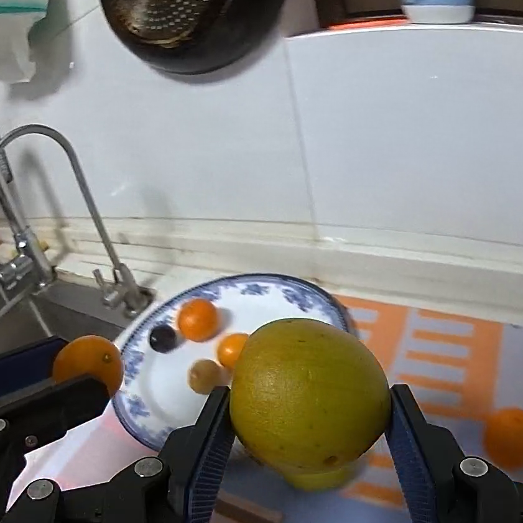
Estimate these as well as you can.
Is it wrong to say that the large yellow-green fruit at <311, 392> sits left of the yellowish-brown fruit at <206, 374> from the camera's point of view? yes
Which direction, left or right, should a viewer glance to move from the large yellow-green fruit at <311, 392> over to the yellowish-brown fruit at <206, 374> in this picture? left
